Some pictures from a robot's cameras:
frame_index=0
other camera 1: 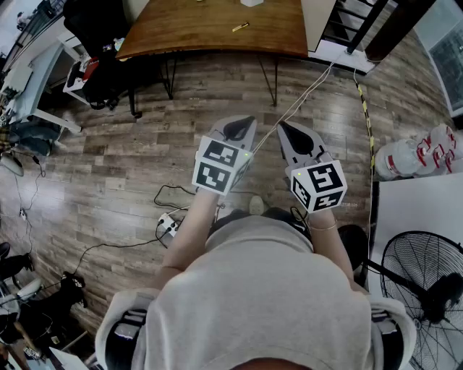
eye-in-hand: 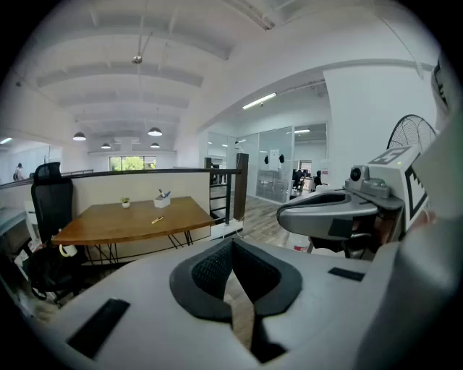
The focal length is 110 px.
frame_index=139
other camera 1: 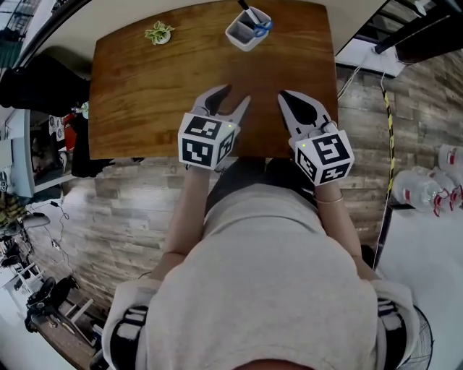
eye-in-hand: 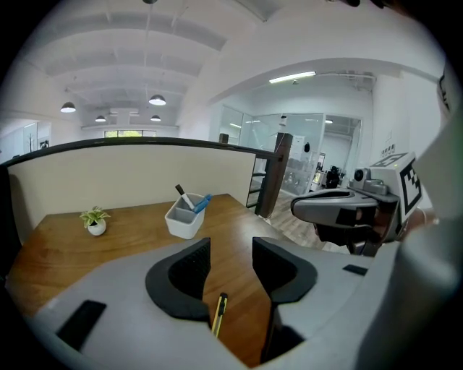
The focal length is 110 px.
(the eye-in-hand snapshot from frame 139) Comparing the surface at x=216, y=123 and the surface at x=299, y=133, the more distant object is the surface at x=216, y=123.
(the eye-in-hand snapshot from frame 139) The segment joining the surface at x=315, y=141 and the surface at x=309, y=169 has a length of 0.75m.
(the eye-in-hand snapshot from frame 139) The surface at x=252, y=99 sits 3.37m from the camera.
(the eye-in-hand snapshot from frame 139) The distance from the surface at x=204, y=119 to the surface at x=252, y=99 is 2.01m.
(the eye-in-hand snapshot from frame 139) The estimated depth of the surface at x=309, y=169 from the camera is 2.53m.
